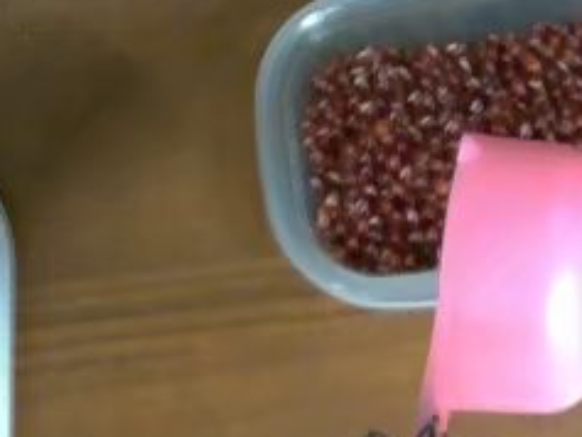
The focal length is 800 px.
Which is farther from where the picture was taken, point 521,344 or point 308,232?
point 308,232

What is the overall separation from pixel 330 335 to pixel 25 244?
142mm

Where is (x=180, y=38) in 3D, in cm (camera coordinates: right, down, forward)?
(-4.9, -8.4, 38.4)

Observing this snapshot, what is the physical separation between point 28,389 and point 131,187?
9.4 cm

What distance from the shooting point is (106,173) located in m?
0.377

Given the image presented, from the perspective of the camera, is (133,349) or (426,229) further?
(133,349)

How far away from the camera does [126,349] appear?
14.08 inches

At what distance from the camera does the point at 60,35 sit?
0.398 metres

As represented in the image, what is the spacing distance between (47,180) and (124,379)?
0.097m

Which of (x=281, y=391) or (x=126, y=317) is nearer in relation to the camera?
(x=281, y=391)

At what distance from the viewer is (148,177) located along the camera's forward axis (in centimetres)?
37.2

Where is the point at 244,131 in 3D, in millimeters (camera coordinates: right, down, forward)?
(-19, -39, 366)

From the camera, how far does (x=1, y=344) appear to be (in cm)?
35.3

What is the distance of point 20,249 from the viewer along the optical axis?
378 mm

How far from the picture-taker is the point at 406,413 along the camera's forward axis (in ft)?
1.063

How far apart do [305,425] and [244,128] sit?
0.132 metres

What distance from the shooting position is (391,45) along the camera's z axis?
0.304m

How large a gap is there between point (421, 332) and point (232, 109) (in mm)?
132

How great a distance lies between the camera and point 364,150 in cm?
29.5

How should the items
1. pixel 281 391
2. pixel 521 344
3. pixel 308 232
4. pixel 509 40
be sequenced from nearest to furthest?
pixel 521 344 → pixel 308 232 → pixel 509 40 → pixel 281 391

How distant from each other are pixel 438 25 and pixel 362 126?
49 mm

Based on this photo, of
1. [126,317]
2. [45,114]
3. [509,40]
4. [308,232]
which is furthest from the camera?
[45,114]

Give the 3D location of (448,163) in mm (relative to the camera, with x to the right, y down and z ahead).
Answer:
(58, -20, 289)
